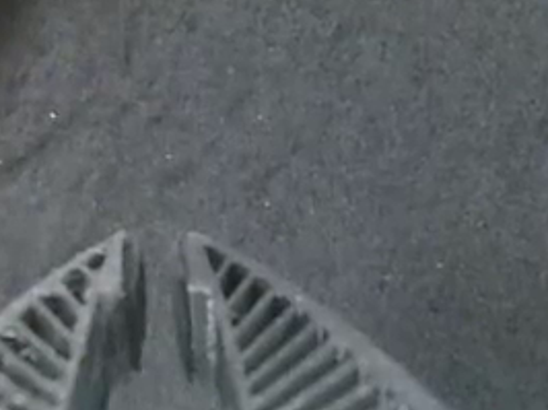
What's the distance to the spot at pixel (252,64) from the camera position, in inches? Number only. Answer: 8.8
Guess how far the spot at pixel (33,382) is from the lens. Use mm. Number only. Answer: 105
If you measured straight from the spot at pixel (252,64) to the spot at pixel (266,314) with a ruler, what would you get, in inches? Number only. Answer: 4.5
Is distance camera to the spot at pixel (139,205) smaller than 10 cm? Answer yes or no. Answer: no
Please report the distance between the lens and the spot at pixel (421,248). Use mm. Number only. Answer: 210
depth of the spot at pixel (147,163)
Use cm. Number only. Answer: 21.4
